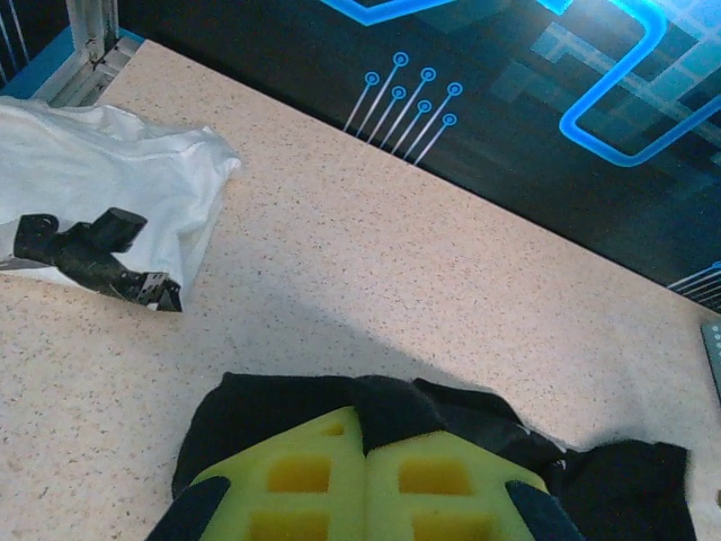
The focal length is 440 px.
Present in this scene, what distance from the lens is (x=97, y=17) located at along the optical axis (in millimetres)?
498

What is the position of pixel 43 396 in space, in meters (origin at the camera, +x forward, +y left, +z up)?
(0.330, 0.241, -0.096)

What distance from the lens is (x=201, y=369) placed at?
0.385 m

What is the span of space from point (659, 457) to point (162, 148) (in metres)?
0.677

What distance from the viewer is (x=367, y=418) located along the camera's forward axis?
8.1cm

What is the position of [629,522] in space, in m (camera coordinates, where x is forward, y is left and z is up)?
(0.478, -0.296, -0.278)

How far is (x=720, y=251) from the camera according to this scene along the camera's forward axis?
65.4cm

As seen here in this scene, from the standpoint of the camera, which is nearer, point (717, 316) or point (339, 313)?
point (339, 313)

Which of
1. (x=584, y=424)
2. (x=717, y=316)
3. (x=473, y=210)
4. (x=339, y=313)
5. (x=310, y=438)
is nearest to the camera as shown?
(x=310, y=438)

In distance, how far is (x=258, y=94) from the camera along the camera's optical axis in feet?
1.823

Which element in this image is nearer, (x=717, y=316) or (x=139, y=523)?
(x=139, y=523)

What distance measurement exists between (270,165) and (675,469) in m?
0.623

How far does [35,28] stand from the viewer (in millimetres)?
446

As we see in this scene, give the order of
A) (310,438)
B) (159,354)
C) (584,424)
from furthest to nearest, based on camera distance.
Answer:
(584,424) > (159,354) > (310,438)

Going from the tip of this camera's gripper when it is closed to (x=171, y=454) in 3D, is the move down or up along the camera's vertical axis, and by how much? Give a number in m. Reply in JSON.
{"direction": "down", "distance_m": 0.113}

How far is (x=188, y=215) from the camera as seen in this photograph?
0.396 metres

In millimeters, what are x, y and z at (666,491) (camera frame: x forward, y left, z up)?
(516, -363, -264)

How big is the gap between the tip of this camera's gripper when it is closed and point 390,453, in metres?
0.023

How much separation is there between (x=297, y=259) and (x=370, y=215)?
4.68 inches

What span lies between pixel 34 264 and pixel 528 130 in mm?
535

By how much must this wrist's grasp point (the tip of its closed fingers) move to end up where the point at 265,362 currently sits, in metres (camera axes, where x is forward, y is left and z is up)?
(0.317, 0.090, -0.052)

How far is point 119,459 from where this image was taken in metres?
0.332

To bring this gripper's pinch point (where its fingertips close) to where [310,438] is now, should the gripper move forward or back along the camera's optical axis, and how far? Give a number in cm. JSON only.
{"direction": "back", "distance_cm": 1.8}

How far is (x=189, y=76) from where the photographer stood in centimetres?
52.3

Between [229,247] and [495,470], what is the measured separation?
41.5 centimetres

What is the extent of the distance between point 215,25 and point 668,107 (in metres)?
0.526

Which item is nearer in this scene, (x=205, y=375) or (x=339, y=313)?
(x=205, y=375)
